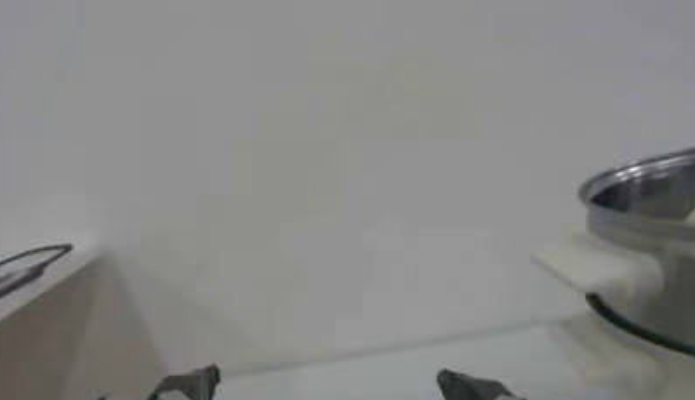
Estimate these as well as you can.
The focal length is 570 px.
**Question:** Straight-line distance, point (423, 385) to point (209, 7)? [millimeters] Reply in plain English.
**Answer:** The distance separating point (423, 385) and point (209, 7) is roughly 488mm.

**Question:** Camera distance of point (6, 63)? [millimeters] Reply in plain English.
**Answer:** In camera coordinates, point (6, 63) has a depth of 667mm.

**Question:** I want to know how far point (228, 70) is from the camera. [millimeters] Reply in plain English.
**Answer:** Measured from the camera, point (228, 70) is 671mm away.

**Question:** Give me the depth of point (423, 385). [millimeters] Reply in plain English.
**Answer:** Looking through the camera, point (423, 385) is about 622mm away.

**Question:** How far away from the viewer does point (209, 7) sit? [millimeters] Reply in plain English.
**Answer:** Point (209, 7) lies at roughly 661mm from the camera.

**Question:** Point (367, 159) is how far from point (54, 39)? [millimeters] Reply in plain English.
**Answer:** The straight-line distance between point (54, 39) and point (367, 159) is 396mm.

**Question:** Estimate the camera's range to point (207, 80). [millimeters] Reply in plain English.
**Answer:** Point (207, 80) has a depth from the camera of 672mm.

